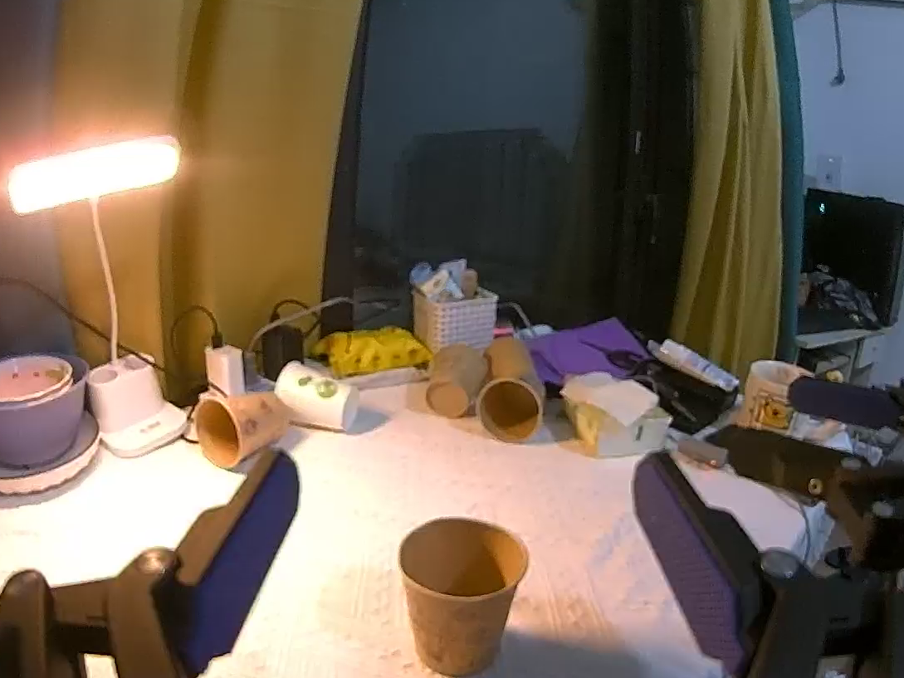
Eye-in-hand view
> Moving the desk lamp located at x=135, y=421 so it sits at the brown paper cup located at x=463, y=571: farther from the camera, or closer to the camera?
closer
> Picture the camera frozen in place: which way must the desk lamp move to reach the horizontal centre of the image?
right
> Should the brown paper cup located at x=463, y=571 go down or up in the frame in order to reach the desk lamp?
up
